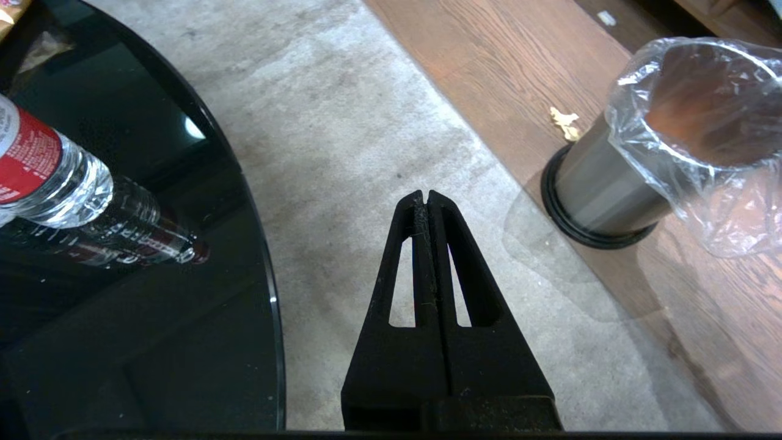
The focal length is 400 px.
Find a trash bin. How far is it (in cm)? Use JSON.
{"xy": [677, 153], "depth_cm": 47.0}
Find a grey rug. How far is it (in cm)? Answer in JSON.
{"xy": [349, 135], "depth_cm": 84.5}
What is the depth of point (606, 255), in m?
0.755
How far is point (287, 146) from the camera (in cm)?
83.8
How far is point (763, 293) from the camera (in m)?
0.730
